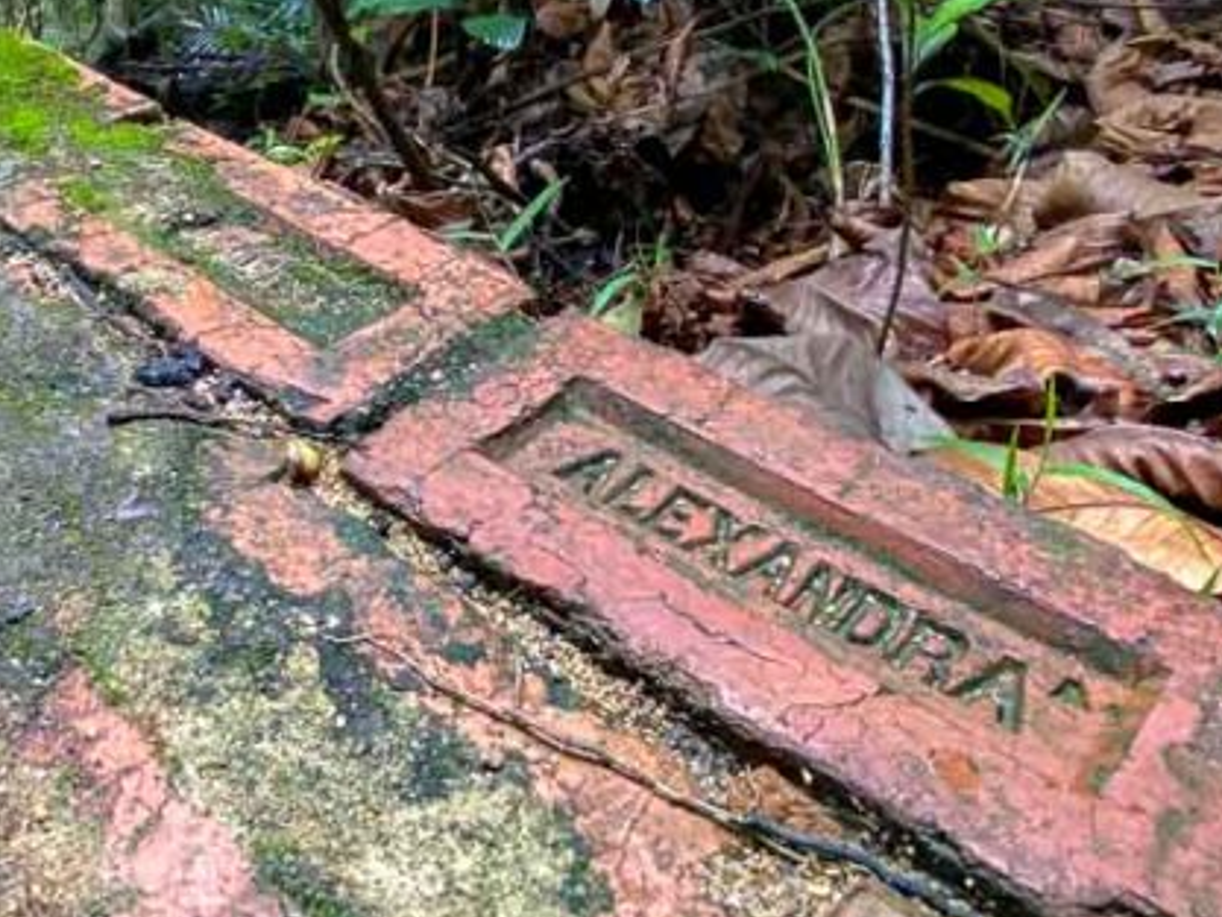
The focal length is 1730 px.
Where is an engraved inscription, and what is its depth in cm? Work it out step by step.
Location: (848, 590)
Edges: (526, 429), (1132, 736)
Size in pixels = √((1132 − 526)² + (736 − 429)²) = 679 px
Actual size ≈ 14.9 cm
Depth = focal length × actual size / size in pixels = 1730 × 14.9 / 679 = 38.0 cm
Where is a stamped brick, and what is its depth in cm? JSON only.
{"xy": [892, 637], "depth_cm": 37.2}
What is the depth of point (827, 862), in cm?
32.9
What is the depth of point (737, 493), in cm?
41.4
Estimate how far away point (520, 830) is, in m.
0.33
